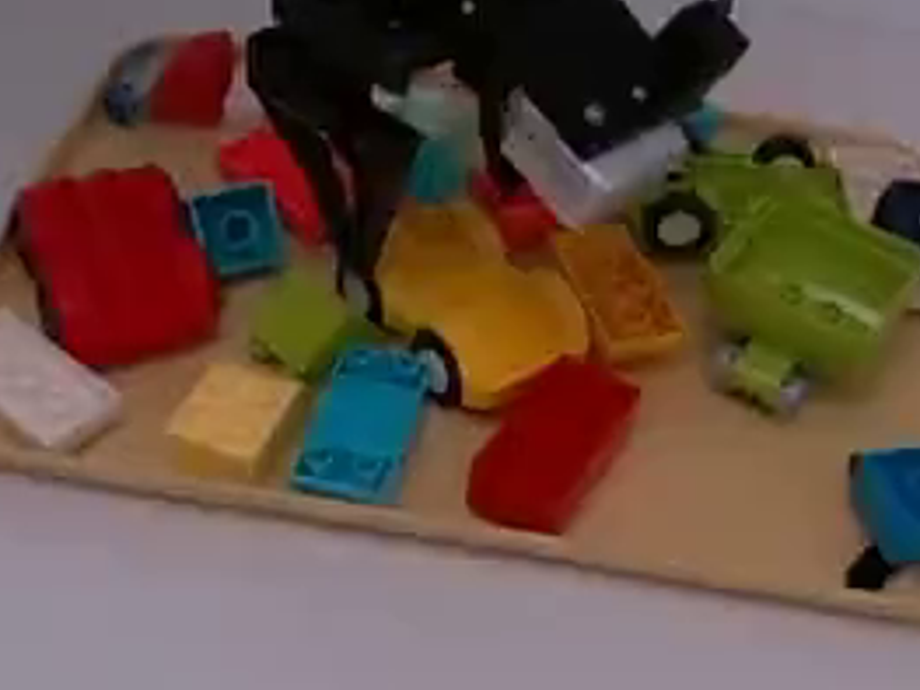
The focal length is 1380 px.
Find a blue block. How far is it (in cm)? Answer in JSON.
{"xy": [365, 422], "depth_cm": 45.1}
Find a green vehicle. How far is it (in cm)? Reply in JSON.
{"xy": [813, 285], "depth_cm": 49.7}
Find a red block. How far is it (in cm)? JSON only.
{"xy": [550, 443], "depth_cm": 44.7}
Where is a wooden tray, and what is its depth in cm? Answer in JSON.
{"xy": [725, 548], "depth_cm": 44.8}
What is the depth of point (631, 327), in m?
0.499
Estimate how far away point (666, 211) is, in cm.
54.7
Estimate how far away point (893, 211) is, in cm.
52.0
